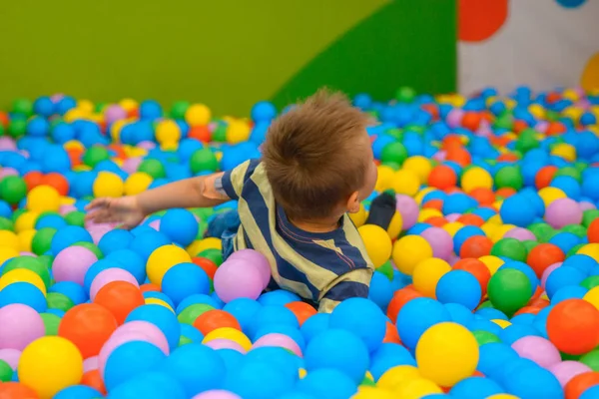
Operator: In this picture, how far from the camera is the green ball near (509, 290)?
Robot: ~1.58 meters
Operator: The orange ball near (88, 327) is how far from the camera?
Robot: ~1.35 meters
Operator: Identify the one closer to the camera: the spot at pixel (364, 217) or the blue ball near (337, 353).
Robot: the blue ball near (337, 353)
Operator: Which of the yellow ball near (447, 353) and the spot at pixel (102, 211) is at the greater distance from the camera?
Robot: the spot at pixel (102, 211)
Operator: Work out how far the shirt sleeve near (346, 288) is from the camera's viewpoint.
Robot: ~1.54 meters
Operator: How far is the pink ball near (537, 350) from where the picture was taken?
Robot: ~1.38 meters
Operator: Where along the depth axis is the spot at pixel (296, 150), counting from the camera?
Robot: ~1.48 meters
